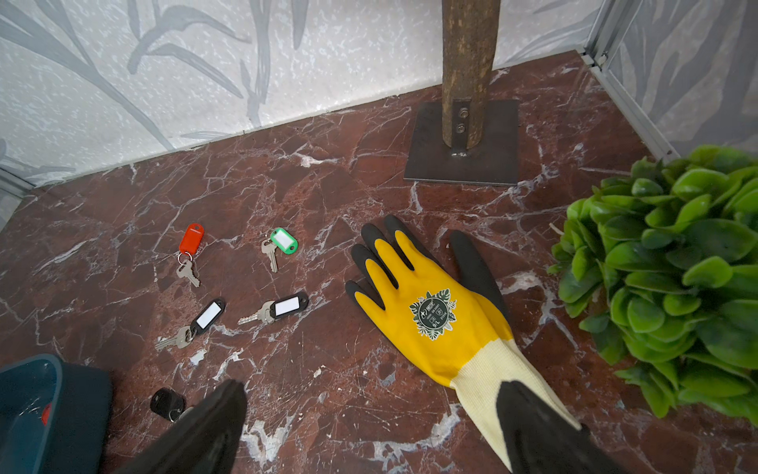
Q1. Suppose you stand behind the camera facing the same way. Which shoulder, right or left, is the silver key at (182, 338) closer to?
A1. Left

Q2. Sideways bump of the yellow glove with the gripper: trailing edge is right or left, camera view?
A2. Left

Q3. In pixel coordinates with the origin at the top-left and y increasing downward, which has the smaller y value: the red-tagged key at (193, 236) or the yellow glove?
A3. The red-tagged key

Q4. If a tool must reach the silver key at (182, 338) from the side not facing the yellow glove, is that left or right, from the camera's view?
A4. Left

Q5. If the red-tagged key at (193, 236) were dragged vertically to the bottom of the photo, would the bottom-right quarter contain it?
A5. No

